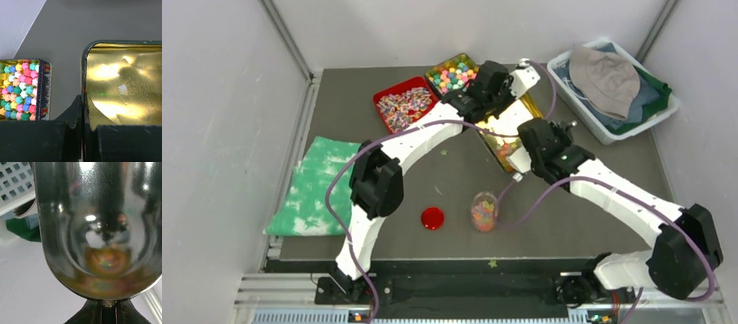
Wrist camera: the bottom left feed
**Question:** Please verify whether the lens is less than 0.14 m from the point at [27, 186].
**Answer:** no

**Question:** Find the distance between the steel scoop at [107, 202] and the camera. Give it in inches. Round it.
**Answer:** 4

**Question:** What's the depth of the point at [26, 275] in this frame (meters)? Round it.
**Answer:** 0.52

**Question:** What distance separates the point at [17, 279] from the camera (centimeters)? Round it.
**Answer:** 51

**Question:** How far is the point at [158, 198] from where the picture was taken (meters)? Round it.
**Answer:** 0.11

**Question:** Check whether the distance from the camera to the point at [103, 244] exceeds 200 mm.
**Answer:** no

